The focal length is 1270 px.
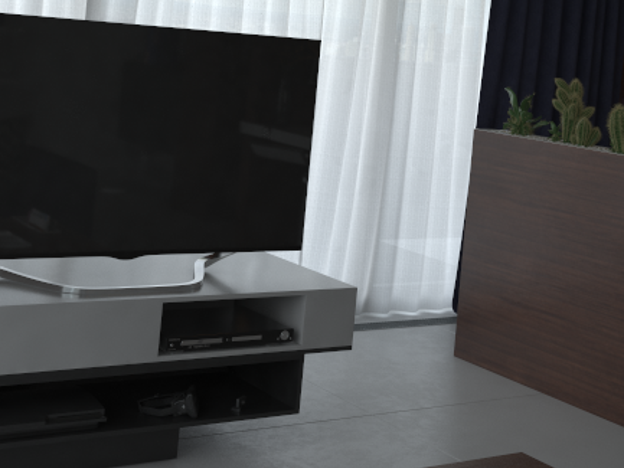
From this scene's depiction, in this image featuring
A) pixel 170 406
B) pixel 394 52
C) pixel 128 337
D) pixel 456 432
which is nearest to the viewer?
pixel 128 337

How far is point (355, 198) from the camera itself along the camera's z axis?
19.9ft

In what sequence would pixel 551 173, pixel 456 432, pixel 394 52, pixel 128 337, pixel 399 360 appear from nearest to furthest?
pixel 128 337
pixel 456 432
pixel 551 173
pixel 399 360
pixel 394 52

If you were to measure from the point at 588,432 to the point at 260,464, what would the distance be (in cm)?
124

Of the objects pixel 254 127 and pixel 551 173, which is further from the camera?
pixel 551 173

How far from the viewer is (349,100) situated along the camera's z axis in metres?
5.84

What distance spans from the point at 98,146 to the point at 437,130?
2650 mm

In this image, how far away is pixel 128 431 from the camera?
3902 mm

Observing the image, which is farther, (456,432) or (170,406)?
(456,432)

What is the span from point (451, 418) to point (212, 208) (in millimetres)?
1208

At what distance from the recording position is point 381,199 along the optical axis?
6.11 m

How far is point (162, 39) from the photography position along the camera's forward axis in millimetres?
3941

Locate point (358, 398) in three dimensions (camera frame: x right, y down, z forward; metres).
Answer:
(0.17, 0.59, 4.83)

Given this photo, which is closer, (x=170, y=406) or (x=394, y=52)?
(x=170, y=406)

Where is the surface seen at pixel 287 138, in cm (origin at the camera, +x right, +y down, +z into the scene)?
(-8, -31, 423)

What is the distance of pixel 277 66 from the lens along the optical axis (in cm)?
416

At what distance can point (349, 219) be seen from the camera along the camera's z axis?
5997mm

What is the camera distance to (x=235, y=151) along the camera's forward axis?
4140mm

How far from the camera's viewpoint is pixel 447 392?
498 centimetres

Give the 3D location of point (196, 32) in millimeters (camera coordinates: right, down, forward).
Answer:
(-363, -627, 3994)

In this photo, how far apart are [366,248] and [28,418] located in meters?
2.56

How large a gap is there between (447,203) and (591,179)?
1.55m

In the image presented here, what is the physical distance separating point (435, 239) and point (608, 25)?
1.51 m
